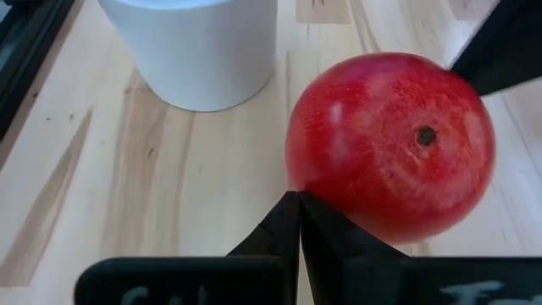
Comparing the spot at pixel [15, 41] and the white pot located at [196, 47], the more distant object is the spot at pixel [15, 41].
Of the spot at pixel [358, 72] and the spot at pixel [25, 162], the one farther from the camera is the spot at pixel [25, 162].
Relative to the camera, the spot at pixel [487, 87] sits at a depth of 9.8 cm.
In the real scene, the spot at pixel [487, 87] and the white pot located at [196, 47] are separated by 12.3 cm, point to point.
